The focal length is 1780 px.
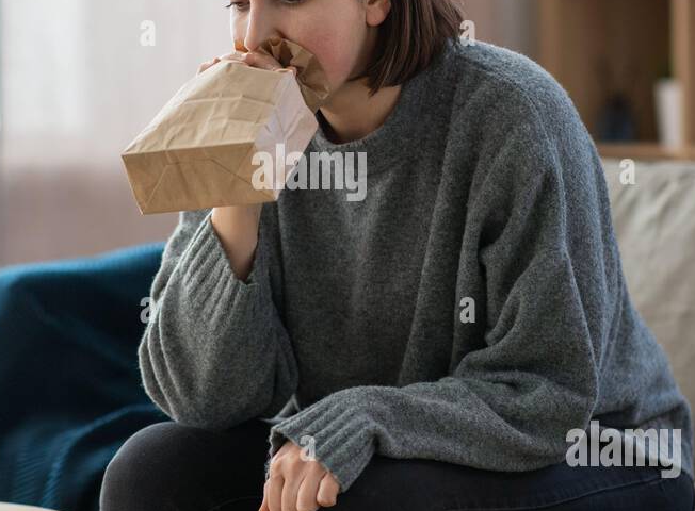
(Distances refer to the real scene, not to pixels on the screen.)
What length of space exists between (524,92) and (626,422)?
0.34m

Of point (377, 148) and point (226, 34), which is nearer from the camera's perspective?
point (377, 148)

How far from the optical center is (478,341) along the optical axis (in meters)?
1.71

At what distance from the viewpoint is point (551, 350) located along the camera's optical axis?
5.36 ft

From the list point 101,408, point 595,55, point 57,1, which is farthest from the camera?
point 595,55

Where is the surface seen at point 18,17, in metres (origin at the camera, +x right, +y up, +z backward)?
(-0.59, 0.42, -3.15)

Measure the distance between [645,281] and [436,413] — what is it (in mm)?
834

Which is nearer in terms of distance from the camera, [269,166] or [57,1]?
[269,166]

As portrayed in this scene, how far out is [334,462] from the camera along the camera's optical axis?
1517 millimetres

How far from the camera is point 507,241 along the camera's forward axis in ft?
5.42

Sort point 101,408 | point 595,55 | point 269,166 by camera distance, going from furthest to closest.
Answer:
point 595,55 > point 101,408 > point 269,166

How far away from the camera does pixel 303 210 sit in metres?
1.80

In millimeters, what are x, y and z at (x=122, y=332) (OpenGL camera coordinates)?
(-309, -106, -2436)

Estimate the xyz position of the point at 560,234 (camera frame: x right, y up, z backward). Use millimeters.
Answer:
(196, 19, -1645)

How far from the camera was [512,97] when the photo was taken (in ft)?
5.61

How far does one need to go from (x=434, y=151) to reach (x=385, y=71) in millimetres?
92

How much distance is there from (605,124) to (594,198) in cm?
210

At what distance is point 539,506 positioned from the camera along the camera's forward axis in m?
1.65

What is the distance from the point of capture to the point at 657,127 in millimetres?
3837

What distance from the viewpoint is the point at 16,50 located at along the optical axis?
315cm

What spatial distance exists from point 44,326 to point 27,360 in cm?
5

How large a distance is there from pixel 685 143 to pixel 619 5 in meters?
0.44
